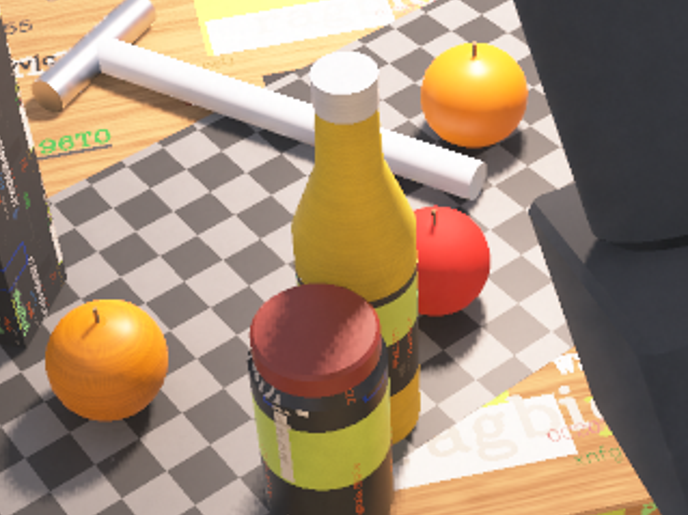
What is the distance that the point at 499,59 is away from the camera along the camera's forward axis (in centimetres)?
93.3

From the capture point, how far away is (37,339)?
86.7 centimetres

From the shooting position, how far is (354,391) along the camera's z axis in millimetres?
681

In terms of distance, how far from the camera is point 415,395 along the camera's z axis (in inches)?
31.29

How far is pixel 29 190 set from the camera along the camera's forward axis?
82.8 centimetres

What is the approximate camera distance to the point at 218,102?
0.984m
